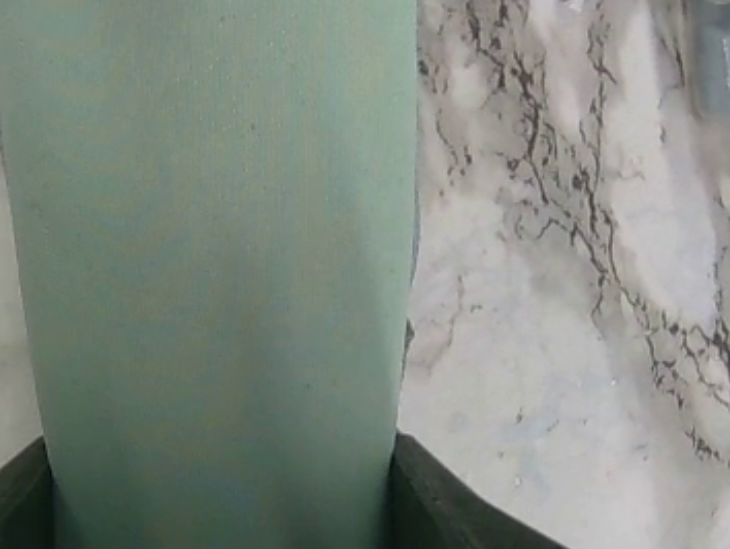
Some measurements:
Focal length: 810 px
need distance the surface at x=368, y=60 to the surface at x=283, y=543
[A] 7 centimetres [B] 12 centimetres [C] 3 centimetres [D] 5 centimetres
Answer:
[A] 7 centimetres
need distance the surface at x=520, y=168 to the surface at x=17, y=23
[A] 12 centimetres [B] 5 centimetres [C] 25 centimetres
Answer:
[A] 12 centimetres
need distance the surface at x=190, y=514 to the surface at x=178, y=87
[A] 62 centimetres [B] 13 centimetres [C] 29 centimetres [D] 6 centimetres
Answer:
[D] 6 centimetres
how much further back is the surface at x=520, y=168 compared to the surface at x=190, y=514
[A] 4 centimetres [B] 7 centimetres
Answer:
[B] 7 centimetres
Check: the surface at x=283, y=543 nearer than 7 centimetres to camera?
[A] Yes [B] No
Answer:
[B] No
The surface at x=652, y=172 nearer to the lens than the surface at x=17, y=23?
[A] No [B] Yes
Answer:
[A] No
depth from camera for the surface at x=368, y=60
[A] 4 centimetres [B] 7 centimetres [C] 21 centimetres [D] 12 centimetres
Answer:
[D] 12 centimetres
